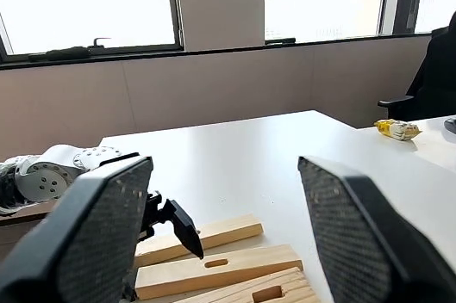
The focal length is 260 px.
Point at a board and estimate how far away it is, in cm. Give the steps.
Location: (228, 268)
Opposite edges: (135, 284), (297, 255)
Size in pixels = √((297 - 135)² + (284 - 255)²) = 165 px
Real size ≈ 19.8 cm
Distance = focal length × real size / size in pixels = 260 × 19.8 / 165 = 31.2 cm
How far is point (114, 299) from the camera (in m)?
0.07
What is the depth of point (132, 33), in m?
1.43
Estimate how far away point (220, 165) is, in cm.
61.0
